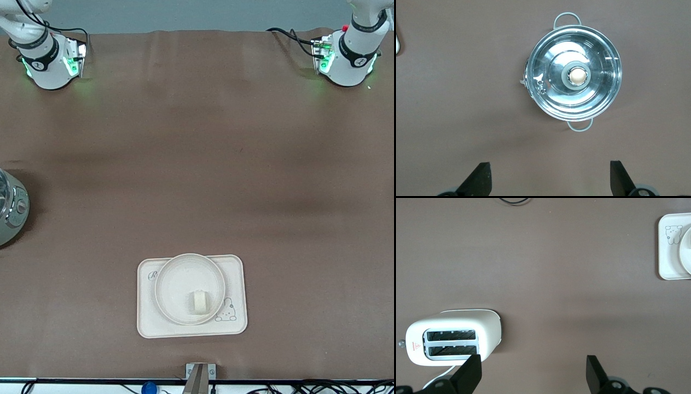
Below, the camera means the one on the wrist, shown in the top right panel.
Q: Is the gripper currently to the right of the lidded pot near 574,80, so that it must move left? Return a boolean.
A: False
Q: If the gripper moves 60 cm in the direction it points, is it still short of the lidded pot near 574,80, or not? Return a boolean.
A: False
